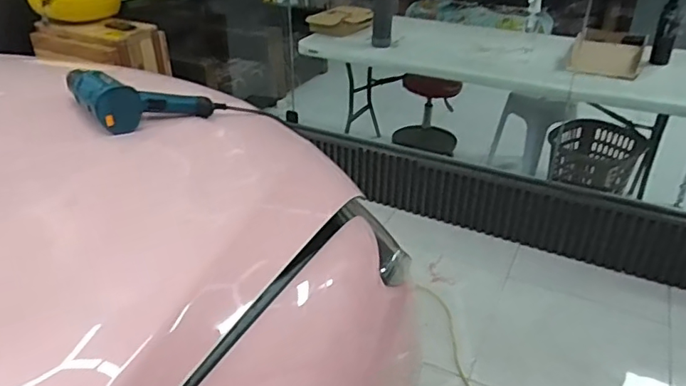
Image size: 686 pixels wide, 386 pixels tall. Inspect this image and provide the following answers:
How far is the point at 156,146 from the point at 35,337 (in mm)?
411

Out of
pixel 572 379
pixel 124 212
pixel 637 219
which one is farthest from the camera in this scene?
pixel 637 219

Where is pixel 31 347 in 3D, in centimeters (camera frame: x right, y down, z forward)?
(-33.7, 16.8, 58.6)

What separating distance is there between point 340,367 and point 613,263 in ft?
6.252

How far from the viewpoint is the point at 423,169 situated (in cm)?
272.3

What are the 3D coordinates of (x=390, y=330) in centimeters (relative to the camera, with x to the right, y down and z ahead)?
(8.2, 24.0, 94.2)

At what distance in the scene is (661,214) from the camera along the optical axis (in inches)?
88.26

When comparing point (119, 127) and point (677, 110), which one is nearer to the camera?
point (119, 127)

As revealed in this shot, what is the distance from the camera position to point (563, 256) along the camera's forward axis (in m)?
2.575

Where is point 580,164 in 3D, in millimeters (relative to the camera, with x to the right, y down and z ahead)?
(1165, -141, 2656)

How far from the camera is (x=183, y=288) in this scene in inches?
28.79

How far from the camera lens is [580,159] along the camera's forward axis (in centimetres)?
267.7

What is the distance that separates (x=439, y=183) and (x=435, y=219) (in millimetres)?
234

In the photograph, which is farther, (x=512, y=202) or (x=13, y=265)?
(x=512, y=202)

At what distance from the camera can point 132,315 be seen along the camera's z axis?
2.190 feet

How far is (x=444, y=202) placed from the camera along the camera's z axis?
9.067 ft

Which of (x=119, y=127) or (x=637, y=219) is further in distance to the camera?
(x=637, y=219)

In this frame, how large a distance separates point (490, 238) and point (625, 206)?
0.641m

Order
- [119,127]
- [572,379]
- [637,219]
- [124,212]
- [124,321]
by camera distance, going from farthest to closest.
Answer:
[637,219], [572,379], [119,127], [124,212], [124,321]

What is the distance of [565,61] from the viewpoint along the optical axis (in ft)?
8.549

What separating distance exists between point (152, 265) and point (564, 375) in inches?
60.48

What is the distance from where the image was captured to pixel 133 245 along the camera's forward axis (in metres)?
0.764

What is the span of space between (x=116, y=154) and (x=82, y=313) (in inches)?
12.53
